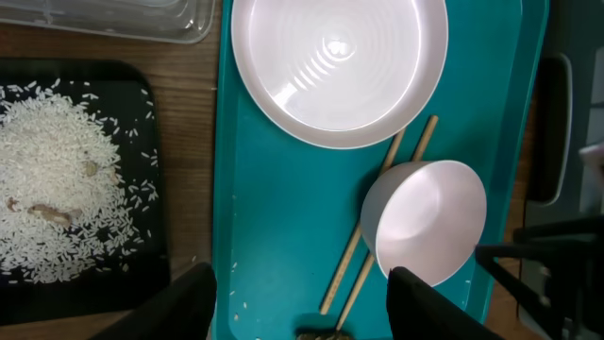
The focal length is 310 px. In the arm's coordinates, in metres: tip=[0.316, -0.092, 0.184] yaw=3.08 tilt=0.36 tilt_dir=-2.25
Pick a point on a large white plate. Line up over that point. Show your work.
Large white plate: at (341, 58)
Going straight down, the gripper lands at: (257, 174)
Error right in the picture ≈ 0.074 m
Error up in the picture ≈ 0.104 m
Picture right, in the arm's axes = (cos(yaw), sin(yaw)) = (cos(3.08), sin(3.08)) = (-0.998, 0.062)
Picture up, in the arm's axes = (-sin(yaw), cos(yaw)) = (-0.062, -0.998)
Move = error right * picture right + error up * picture up = 0.074 * (-0.998, 0.062) + 0.104 * (-0.062, -0.998) = (-0.080, -0.099) m
New position = tip + move = (0.316, -0.092) + (-0.080, -0.099) = (0.236, -0.191) m
Distance to move = sqrt((-0.080)^2 + (-0.099)^2) = 0.127 m
Lined up before moving (within 0.02 m)? 0.127 >= 0.02, so no
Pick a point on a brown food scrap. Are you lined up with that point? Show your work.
Brown food scrap: at (41, 211)
Going straight down, the gripper lands at: (257, 174)
Error right in the picture ≈ -0.173 m
Error up in the picture ≈ -0.025 m
Picture right, in the arm's axes = (cos(yaw), sin(yaw)) = (cos(3.08), sin(3.08)) = (-0.998, 0.062)
Picture up, in the arm's axes = (-sin(yaw), cos(yaw)) = (-0.062, -0.998)
Move = error right * picture right + error up * picture up = -0.173 * (-0.998, 0.062) + (-0.025) * (-0.062, -0.998) = (0.174, 0.014) m
New position = tip + move = (0.316, -0.092) + (0.174, 0.014) = (0.490, -0.078) m
Distance to move = sqrt(0.174^2 + 0.014^2) = 0.175 m
Lined up (within 0.02 m)? 0.175 >= 0.02, so no
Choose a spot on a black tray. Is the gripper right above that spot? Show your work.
Black tray: at (111, 291)
Going straight down, the gripper lands at: (257, 174)
Error right in the picture ≈ -0.126 m
Error up in the picture ≈ -0.097 m
Picture right, in the arm's axes = (cos(yaw), sin(yaw)) = (cos(3.08), sin(3.08)) = (-0.998, 0.062)
Picture up, in the arm's axes = (-sin(yaw), cos(yaw)) = (-0.062, -0.998)
Move = error right * picture right + error up * picture up = -0.126 * (-0.998, 0.062) + (-0.097) * (-0.062, -0.998) = (0.132, 0.089) m
New position = tip + move = (0.316, -0.092) + (0.132, 0.089) = (0.448, -0.003) m
Distance to move = sqrt(0.132^2 + 0.089^2) = 0.159 m
Lined up (within 0.02 m)? 0.159 >= 0.02, so no
